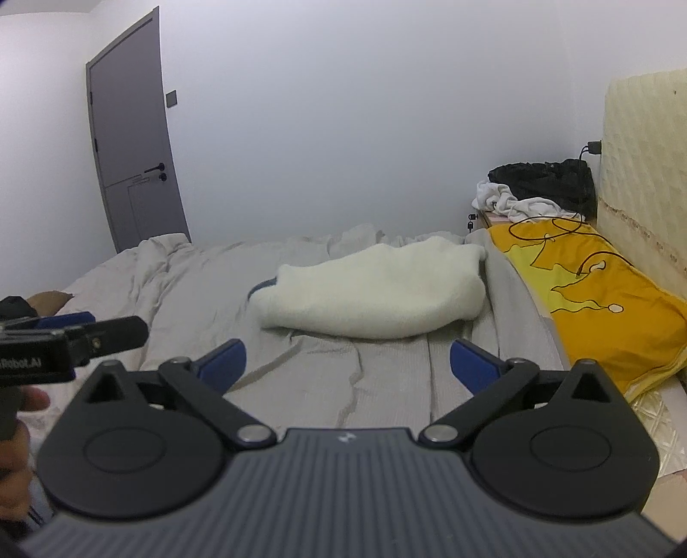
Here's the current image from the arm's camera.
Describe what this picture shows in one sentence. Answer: A cream-coloured piece of fabric lies on a wrinkled grey cover in a white-walled room, with a dark grey door at the back left, yellow fabric on the right and black gripper parts in the foreground.
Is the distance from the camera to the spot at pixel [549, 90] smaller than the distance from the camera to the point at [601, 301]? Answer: no
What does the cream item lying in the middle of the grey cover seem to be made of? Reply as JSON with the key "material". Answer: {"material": "soft fabric"}
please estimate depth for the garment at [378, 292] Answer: 54.4 cm
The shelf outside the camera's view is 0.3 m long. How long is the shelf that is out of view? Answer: The shelf is 0.3 m long.
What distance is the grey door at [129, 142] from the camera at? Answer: 169.2 cm
